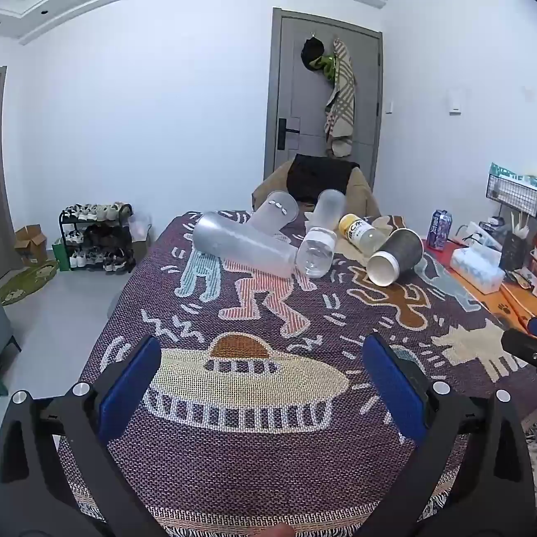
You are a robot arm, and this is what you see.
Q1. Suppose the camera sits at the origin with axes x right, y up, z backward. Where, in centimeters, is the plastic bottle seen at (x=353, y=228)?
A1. [21.7, 8.5, -56.1]

